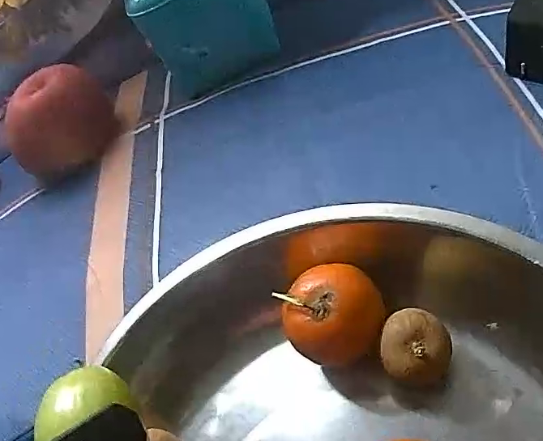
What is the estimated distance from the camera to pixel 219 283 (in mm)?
193

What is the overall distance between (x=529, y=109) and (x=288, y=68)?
0.482ft

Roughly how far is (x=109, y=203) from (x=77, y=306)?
6.6 cm

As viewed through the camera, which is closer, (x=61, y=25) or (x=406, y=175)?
(x=406, y=175)

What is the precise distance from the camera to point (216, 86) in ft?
1.054

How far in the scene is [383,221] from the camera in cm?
17.4

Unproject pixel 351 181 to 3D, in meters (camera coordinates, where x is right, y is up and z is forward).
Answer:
(0.036, 0.018, 0.229)

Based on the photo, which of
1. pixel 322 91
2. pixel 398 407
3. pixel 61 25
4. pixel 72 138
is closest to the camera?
pixel 398 407

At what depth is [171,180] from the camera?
10.94 inches

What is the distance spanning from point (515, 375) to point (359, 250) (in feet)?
0.238

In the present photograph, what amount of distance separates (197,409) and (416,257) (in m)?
0.106

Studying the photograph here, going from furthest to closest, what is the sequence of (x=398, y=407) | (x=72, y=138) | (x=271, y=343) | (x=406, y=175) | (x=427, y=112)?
(x=72, y=138)
(x=427, y=112)
(x=406, y=175)
(x=271, y=343)
(x=398, y=407)

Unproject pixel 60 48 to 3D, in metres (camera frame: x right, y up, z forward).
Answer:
(-0.175, 0.144, 0.362)

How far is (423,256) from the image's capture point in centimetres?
17.0

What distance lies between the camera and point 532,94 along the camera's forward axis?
22.8 centimetres

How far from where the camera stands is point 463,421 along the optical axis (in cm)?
15.0

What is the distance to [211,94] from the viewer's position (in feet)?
1.042

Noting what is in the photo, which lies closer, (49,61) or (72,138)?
(72,138)

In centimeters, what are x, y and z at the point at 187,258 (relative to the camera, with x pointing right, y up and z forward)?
(-4.0, -1.7, 23.7)

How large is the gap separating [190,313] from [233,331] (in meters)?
0.019

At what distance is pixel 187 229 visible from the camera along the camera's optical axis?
24.8 centimetres

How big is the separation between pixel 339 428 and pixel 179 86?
25.9 cm

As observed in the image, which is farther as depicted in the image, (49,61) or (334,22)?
(49,61)
